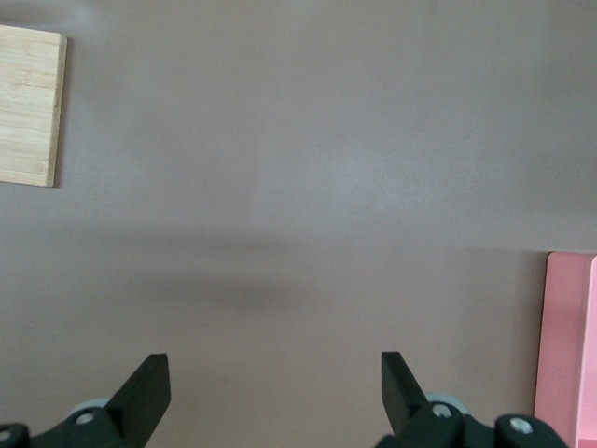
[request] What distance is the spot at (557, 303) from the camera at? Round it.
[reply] Maybe 0.53 m.
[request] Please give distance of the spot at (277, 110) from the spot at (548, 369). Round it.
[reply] roughly 0.57 m
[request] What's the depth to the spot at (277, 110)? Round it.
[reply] 0.57 m, roughly.
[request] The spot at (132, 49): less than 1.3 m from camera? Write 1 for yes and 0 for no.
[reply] 1
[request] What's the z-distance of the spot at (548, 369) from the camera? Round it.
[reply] The spot at (548, 369) sits about 0.54 m away.
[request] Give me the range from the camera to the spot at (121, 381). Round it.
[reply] About 0.59 m.
